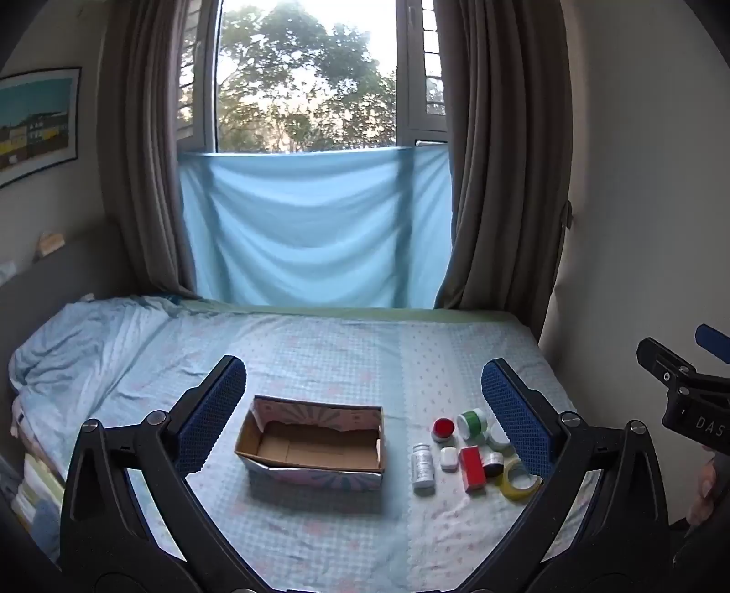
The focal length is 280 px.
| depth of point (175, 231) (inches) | 42 |
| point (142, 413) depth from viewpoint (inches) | 22 |
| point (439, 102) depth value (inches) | 37 |
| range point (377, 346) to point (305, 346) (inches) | 9 |
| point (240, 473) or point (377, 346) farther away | point (377, 346) |
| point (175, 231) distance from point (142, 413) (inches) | 32 |
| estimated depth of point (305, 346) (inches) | 35 |
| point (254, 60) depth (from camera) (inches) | 35 |
